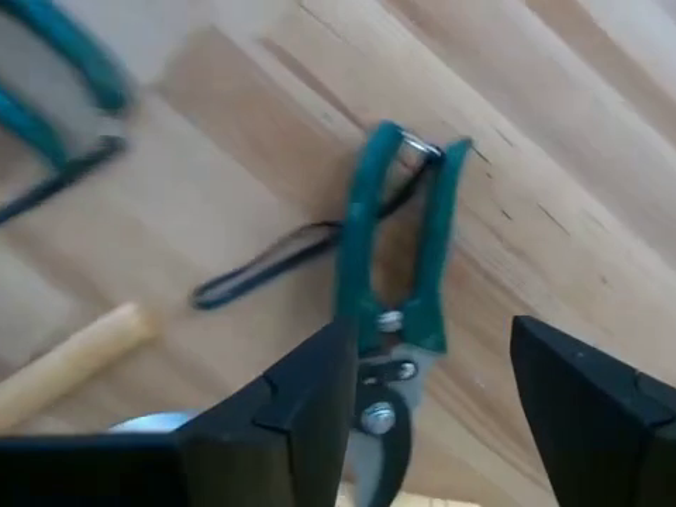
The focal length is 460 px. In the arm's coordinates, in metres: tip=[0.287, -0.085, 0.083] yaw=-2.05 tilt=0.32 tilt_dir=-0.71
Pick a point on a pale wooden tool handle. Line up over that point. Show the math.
Pale wooden tool handle: pixel (44, 380)
Where the gripper would land: (410, 287)
Offset right in the picture ≈ -0.147 m
Offset up in the picture ≈ -0.036 m
Picture right, in the arm's axes = (cos(yaw), sin(yaw)) = (cos(-2.05), sin(-2.05)) = (-0.461, -0.887)
Picture up, in the arm's axes = (-sin(yaw), cos(yaw)) = (0.887, -0.461)
Move = offset right × picture right + offset up × picture up = -0.147 × (-0.461, -0.887) + (-0.036) × (0.887, -0.461) = (0.036, 0.147) m
Goal = tip + move = (0.287, -0.085) + (0.036, 0.147) = (0.323, 0.062) m
Distance to move = √(0.036² + 0.147²) = 0.151 m
Lined up before the move (within 0.02 m)? 0.151 ≥ 0.02, so no
